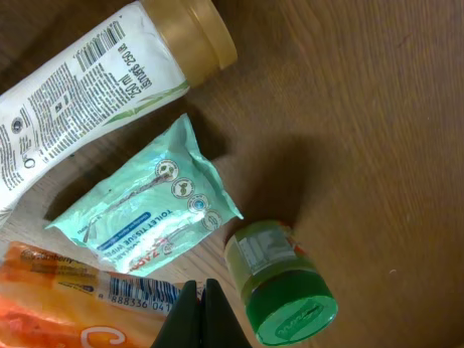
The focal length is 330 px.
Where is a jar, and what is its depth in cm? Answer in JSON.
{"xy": [280, 288], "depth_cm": 23.5}
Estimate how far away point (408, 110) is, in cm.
26.1
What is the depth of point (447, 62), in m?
0.243
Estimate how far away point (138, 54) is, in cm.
14.0
